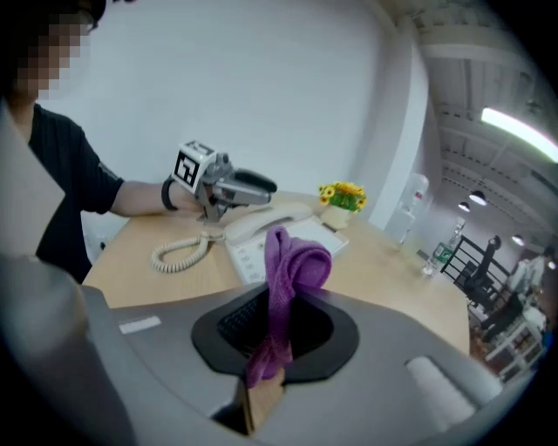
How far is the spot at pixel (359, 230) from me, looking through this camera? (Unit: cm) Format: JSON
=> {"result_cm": 51.1}
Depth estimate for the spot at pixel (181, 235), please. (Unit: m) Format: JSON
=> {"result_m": 0.246}
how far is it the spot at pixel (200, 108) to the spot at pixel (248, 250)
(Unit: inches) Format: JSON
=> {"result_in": 28.3}
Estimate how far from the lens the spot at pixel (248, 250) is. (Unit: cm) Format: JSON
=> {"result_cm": 22.4}
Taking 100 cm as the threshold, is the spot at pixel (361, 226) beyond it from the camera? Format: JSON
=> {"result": false}
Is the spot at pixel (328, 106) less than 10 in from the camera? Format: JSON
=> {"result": false}
